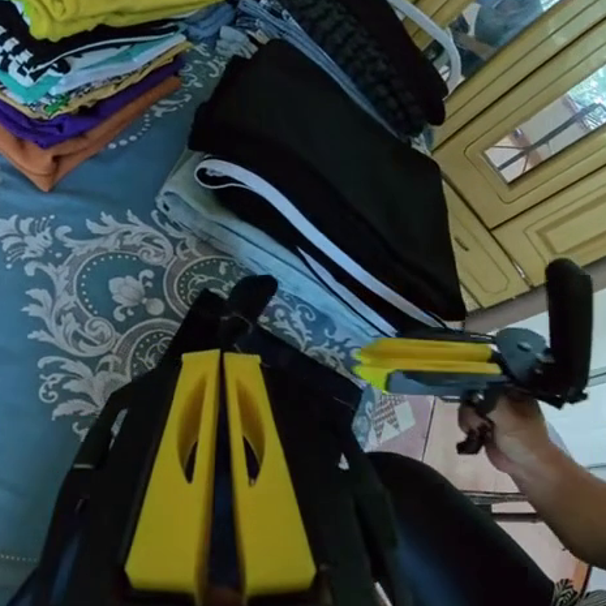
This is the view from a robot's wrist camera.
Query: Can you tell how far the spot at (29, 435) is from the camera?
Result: About 14.1 inches.
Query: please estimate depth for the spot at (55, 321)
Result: Looks like 17.1 inches.
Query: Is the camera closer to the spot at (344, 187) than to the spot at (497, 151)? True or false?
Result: True.
